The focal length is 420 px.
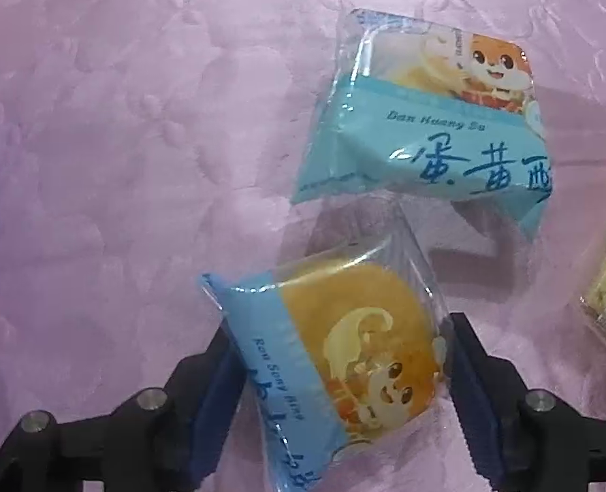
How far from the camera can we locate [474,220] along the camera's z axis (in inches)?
5.67

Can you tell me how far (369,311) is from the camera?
10.4cm

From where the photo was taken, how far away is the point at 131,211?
14.2 centimetres

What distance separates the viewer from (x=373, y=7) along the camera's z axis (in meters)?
0.181

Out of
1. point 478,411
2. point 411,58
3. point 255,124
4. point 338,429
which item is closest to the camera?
point 478,411

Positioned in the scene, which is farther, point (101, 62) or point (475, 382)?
point (101, 62)

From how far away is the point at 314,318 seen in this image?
0.332 ft

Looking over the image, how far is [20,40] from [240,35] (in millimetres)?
132

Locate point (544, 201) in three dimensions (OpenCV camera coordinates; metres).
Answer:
(0.078, -0.013, 0.120)

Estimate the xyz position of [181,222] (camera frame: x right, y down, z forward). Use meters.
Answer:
(-0.042, -0.008, 0.141)

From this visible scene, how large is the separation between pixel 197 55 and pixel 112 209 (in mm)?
78

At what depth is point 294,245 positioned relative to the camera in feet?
0.459

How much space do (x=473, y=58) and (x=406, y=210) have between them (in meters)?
0.061

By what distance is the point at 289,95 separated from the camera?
16.1 cm

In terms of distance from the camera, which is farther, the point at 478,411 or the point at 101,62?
the point at 101,62

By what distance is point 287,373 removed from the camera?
3.86 inches

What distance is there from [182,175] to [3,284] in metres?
0.084

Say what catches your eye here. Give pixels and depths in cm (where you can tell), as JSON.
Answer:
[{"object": "pink quilted cover", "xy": [133, 80], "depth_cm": 16.2}, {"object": "light-blue band", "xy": [284, 371]}]
